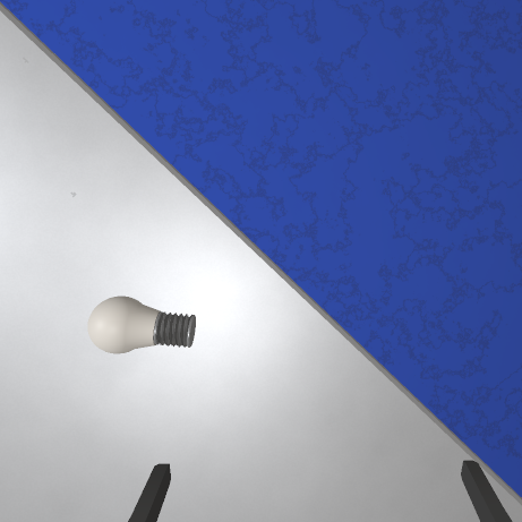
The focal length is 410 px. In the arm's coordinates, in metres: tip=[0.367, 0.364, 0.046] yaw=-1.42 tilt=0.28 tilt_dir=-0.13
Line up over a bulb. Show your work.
Bulb: at (137, 326)
Going straight down, the gripper lands at: (304, 409)
Error right in the picture ≈ -0.067 m
Error up in the picture ≈ 0.044 m
Picture right, in the arm's axes = (cos(yaw), sin(yaw)) = (cos(-1.42), sin(-1.42)) = (0.150, -0.989)
Picture up, in the arm's axes = (-sin(yaw), cos(yaw)) = (0.989, 0.150)
Move = error right × picture right + error up × picture up = -0.067 × (0.150, -0.989) + 0.044 × (0.989, 0.150) = (0.033, 0.073) m
Target = tip + move = (0.367, 0.364) + (0.033, 0.073) = (0.400, 0.437) m
Length of the move = √(0.033² + 0.073²) = 0.080 m
Lined up before the move (within 0.02 m)? 0.080 ≥ 0.02, so no
